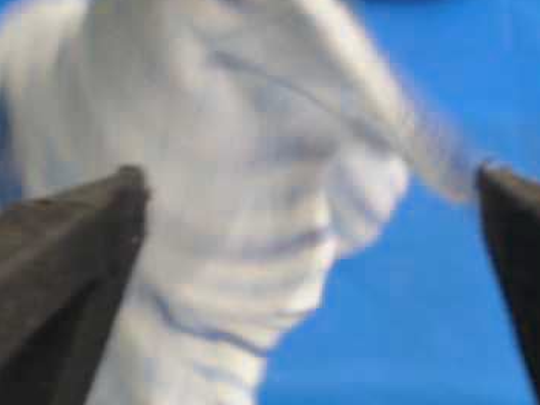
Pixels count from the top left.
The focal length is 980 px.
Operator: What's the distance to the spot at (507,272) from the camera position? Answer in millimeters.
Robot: 150
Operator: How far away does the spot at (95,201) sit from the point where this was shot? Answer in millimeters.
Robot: 142
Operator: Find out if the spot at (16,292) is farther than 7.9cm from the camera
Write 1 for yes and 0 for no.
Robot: 1
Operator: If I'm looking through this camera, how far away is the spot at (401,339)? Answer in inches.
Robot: 22.2
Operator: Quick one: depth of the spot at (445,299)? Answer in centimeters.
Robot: 57.1
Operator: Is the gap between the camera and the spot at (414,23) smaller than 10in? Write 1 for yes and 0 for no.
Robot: 0
